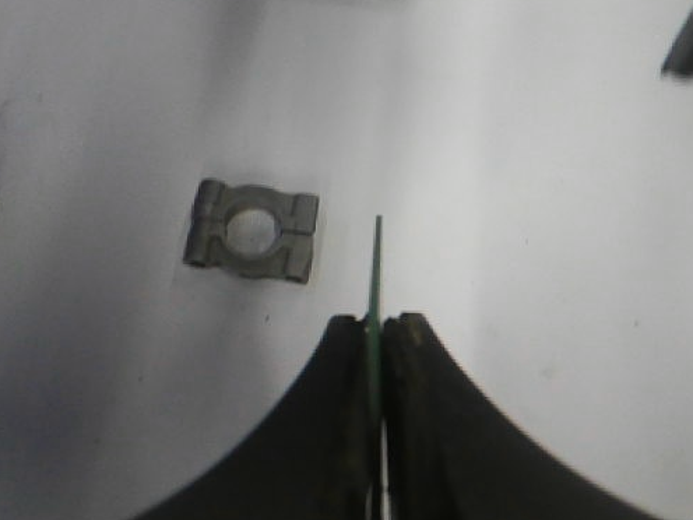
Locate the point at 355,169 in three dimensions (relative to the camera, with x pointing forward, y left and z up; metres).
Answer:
(0.322, -0.004, 0.043)

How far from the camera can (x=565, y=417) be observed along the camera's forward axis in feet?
0.948

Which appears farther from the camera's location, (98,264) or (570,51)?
(570,51)

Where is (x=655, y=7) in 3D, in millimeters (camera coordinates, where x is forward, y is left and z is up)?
(367, -172, 140)

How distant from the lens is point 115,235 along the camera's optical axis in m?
0.303

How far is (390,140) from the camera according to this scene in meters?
0.329

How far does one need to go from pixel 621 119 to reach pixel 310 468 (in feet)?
1.039

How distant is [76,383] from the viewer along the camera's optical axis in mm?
282

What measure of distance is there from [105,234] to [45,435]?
8.3cm

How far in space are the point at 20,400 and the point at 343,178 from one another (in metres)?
0.160

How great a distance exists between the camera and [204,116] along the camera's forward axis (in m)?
0.327

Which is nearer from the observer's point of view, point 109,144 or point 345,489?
point 345,489

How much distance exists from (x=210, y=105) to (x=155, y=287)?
0.304ft

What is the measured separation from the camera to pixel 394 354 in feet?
0.356

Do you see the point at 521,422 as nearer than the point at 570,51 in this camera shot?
Yes

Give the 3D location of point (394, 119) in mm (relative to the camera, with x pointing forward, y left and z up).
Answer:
(333, -24, 69)

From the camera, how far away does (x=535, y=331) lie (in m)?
0.300

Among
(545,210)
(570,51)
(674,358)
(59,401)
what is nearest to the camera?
(59,401)

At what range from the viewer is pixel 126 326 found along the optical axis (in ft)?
0.952

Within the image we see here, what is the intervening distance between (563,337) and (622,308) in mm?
32

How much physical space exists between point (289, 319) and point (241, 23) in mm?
158

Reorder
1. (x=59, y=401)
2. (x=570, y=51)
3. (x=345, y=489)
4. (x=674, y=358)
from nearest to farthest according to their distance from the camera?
(x=345, y=489) < (x=59, y=401) < (x=674, y=358) < (x=570, y=51)

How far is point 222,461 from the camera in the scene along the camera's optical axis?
0.077 m
